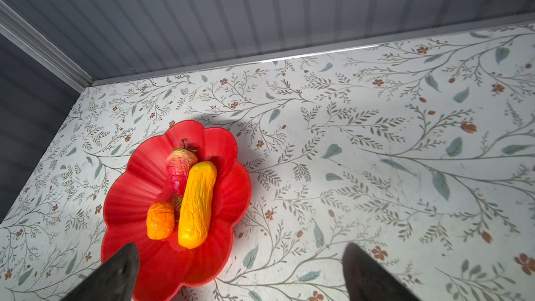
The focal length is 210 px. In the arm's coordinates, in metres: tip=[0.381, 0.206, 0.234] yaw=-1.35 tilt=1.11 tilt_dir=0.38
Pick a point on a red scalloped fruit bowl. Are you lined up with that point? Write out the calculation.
Red scalloped fruit bowl: pixel (173, 267)
Going straight down, the gripper lands at: (295, 279)
Offset right in the image ≈ -0.166 m
Offset up in the image ≈ 0.018 m
Image right, in the arm's axes = (cos(yaw), sin(yaw)) = (cos(-1.35), sin(-1.35)) = (0.219, -0.976)
Image up, in the arm's axes = (-sin(yaw), cos(yaw)) = (0.976, 0.219)
Move = offset right · image right + offset up · image up = -0.166 · (0.219, -0.976) + 0.018 · (0.976, 0.219) = (-0.019, 0.166) m
New position = tip + move = (0.381, 0.206) + (-0.019, 0.166) = (0.362, 0.372) m
Length of the move = √((-0.019)² + 0.166²) = 0.167 m
Lined up (within 0.02 m)? 0.167 ≥ 0.02, so no
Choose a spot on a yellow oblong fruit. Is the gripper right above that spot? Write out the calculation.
Yellow oblong fruit: pixel (196, 206)
Going straight down, the gripper lands at: (295, 279)
Offset right in the image ≈ -0.123 m
Offset up in the image ≈ 0.085 m
Image right, in the arm's axes = (cos(yaw), sin(yaw)) = (cos(-1.35), sin(-1.35)) = (0.219, -0.976)
Image up, in the arm's axes = (-sin(yaw), cos(yaw)) = (0.976, 0.219)
Move = offset right · image right + offset up · image up = -0.123 · (0.219, -0.976) + 0.085 · (0.976, 0.219) = (0.056, 0.139) m
New position = tip + move = (0.381, 0.206) + (0.056, 0.139) = (0.437, 0.345) m
Length of the move = √(0.056² + 0.139²) = 0.150 m
Lined up (within 0.02 m)? 0.150 ≥ 0.02, so no
